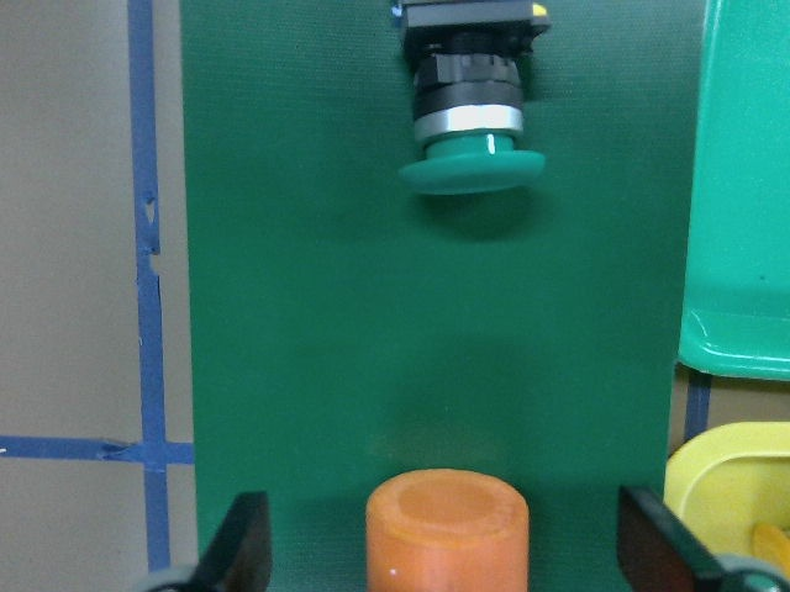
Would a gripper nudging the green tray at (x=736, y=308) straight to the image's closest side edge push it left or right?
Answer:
right
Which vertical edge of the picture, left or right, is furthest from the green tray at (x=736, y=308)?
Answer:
left
